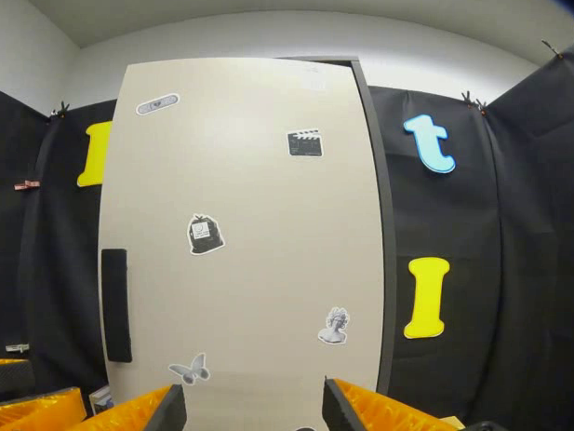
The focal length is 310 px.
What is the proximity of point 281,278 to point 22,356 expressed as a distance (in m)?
1.064

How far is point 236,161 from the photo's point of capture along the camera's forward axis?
383 mm

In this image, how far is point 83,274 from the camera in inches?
31.55

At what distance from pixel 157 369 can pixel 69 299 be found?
0.750 m

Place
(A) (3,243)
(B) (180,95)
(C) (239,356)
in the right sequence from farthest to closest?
1. (A) (3,243)
2. (B) (180,95)
3. (C) (239,356)

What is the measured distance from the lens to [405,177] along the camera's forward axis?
3.335 feet

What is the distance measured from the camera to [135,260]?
0.332 meters

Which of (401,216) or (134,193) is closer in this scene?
(134,193)

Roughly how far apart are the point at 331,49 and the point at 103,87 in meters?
1.136

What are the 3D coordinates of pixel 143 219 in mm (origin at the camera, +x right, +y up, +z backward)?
(-180, -2, -346)

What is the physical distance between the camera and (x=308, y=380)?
32.5cm

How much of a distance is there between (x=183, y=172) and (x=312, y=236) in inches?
7.50

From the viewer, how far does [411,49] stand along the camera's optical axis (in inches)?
50.67

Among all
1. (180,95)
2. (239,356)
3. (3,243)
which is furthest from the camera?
(3,243)

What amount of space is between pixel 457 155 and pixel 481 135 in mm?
216

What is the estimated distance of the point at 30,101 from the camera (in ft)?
2.989

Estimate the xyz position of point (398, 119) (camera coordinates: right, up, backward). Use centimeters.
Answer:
(44.8, 43.7, -107.5)

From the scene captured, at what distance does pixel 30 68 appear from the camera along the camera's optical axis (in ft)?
2.998

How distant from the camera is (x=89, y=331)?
752 millimetres

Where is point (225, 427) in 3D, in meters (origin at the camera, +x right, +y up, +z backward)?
(-0.071, -0.314, -0.291)

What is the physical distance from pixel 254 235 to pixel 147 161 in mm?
185

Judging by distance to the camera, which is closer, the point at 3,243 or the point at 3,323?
the point at 3,323

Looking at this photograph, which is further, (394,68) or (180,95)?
(394,68)
